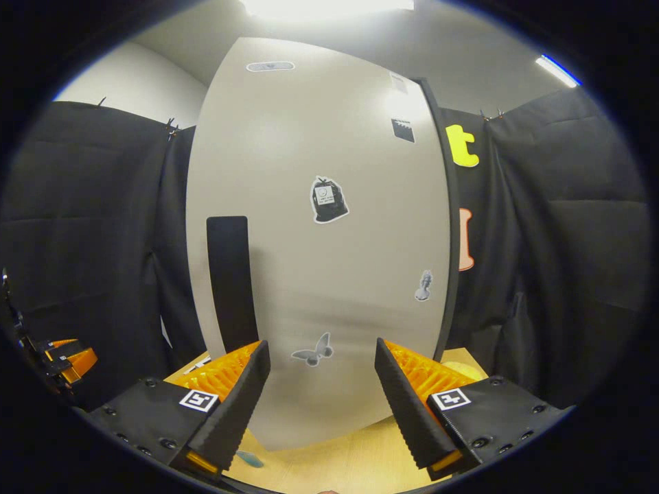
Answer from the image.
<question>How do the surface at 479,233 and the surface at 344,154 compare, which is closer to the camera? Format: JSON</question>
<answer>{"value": "surface at 344,154"}</answer>
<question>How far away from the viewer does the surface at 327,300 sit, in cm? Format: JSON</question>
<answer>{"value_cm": 25.2}</answer>
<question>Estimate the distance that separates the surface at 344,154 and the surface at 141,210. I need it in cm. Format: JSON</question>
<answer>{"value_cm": 107.6}</answer>
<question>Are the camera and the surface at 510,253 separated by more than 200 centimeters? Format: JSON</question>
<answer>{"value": false}</answer>
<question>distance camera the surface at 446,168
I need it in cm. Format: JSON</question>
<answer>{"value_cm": 29.8}</answer>
